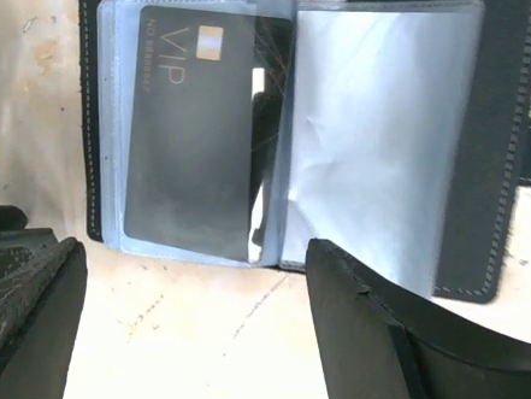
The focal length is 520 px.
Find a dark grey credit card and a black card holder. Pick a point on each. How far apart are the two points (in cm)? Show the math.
Dark grey credit card: pixel (188, 160), depth ≈ 18.6 cm
Black card holder: pixel (518, 151), depth ≈ 16.6 cm
Difference across the image ≈ 10.7 cm
Depth difference = 18.6 - 16.6 = 2.0 cm
Total distance = √(difference across the image² + depth difference²) = √(10.7² + 2.0²) = 10.9 cm
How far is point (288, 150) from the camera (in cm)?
18.2
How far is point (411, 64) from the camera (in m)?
0.170
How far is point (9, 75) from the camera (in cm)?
22.2
